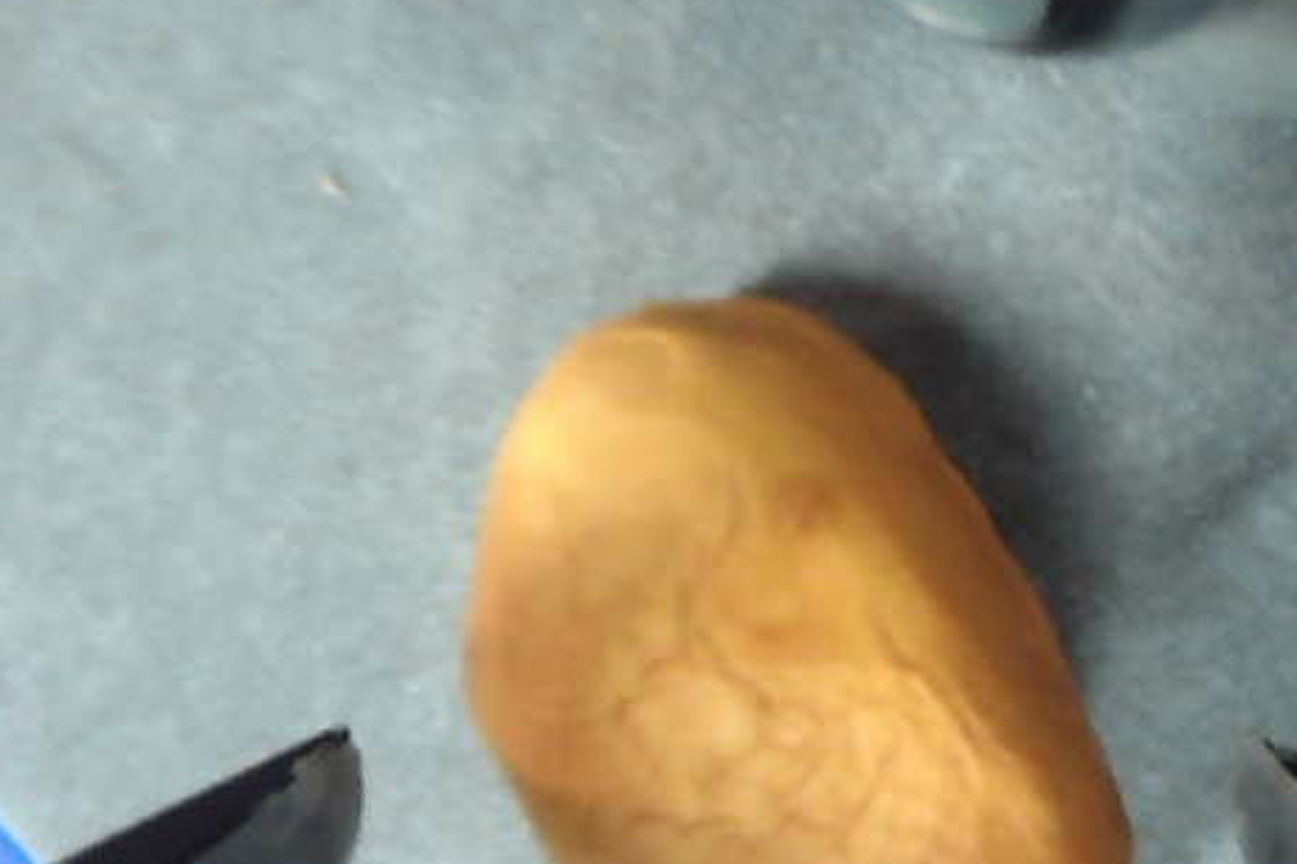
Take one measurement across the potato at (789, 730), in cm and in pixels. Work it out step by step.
True span ~ 5.6 cm
Endpoints: (552, 857), (1037, 599)
Apparent span = sqrt((1037 - 552)**2 + (857 - 599)**2) = 549 px
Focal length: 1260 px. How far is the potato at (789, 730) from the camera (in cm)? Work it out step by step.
Depth = focal length * true span / apparent span = 1260 * 5.6 / 549 = 12.9 cm
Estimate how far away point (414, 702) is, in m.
0.177
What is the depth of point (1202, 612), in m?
0.161
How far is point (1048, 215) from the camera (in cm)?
15.2
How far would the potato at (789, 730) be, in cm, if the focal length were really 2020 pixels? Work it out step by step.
Depth = focal length * true span / apparent span = 2020 * 5.6 / 549 = 20.6 cm
